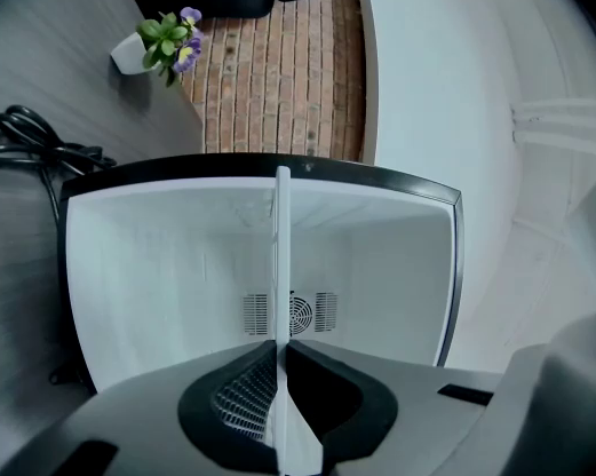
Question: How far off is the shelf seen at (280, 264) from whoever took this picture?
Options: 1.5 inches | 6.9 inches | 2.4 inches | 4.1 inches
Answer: 4.1 inches

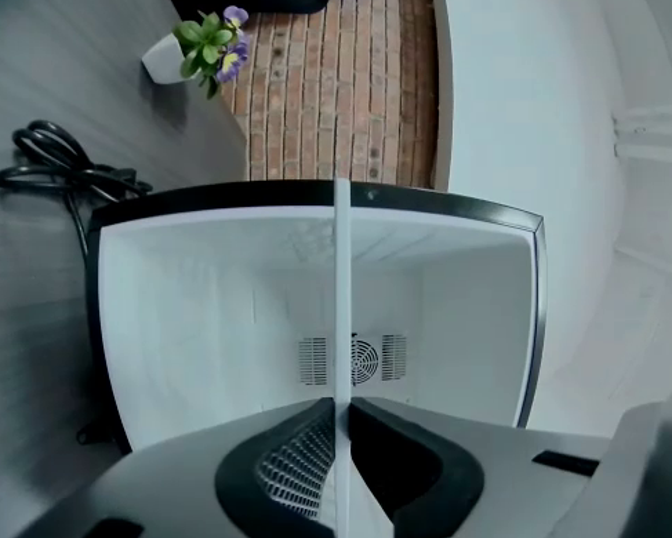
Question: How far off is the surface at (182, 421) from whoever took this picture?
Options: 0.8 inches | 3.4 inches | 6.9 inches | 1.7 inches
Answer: 6.9 inches

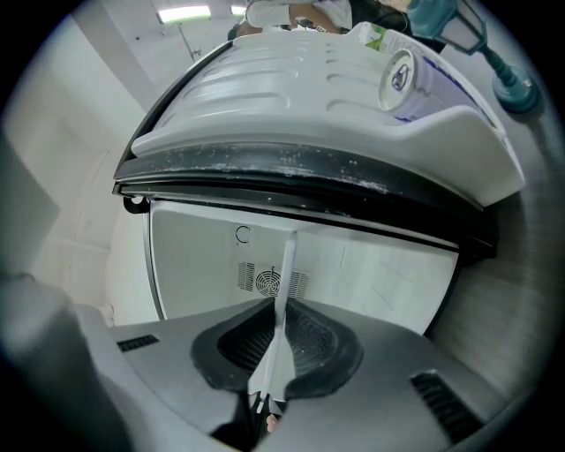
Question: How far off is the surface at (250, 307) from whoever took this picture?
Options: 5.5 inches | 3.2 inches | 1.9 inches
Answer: 3.2 inches

